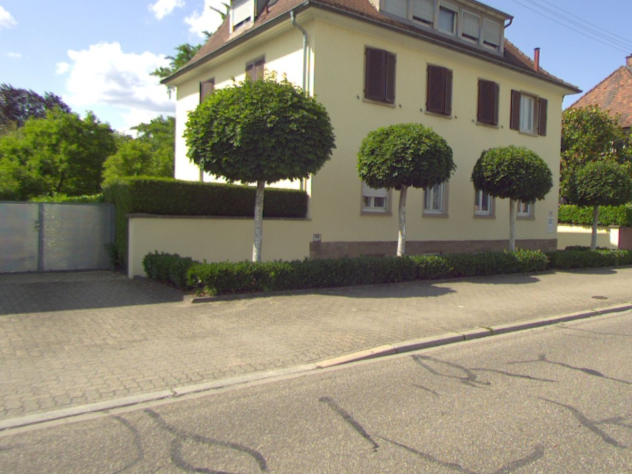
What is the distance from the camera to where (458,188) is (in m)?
17.3

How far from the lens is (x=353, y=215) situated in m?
14.9

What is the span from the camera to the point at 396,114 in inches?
613

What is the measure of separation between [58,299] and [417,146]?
7.57 metres

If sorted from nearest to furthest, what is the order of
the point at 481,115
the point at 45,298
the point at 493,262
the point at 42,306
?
the point at 42,306
the point at 45,298
the point at 493,262
the point at 481,115

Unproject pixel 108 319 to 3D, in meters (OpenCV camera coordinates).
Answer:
(-2.81, 1.09, 7.56)

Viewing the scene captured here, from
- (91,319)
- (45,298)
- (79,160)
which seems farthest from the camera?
(79,160)

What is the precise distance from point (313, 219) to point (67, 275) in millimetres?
5875

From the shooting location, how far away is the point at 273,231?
13571 millimetres

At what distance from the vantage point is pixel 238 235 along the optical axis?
1304 cm

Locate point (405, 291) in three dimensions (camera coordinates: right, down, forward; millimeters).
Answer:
(1788, 1049, 10396)

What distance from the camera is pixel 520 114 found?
1884 cm

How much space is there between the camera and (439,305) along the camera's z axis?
354 inches

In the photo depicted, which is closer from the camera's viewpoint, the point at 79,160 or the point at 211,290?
the point at 211,290

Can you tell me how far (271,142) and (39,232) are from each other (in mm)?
6027

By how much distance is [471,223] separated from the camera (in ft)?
58.0

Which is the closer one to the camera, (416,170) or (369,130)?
(416,170)

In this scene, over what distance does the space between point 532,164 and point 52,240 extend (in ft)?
40.2

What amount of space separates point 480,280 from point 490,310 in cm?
382

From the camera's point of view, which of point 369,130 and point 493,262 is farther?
point 369,130

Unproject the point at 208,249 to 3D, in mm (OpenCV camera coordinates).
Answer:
(-2476, 273, 12652)

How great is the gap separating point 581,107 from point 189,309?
26.1 meters

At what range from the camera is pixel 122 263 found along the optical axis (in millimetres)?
12665
